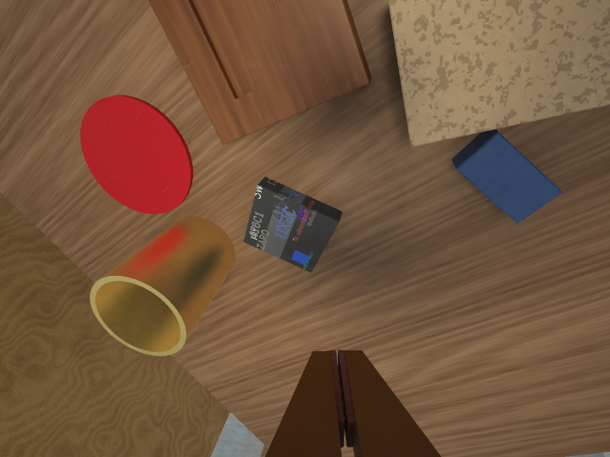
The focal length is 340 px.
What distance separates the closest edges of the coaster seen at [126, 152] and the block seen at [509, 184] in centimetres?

19.1

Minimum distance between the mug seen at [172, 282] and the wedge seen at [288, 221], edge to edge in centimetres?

1.1

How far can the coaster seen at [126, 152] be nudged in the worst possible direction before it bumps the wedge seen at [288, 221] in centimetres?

5.5

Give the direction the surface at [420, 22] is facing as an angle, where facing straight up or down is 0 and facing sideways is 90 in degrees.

0

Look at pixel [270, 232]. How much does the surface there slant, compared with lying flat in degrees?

14

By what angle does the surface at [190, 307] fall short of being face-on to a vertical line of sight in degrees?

88

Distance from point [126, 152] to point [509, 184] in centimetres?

27.7

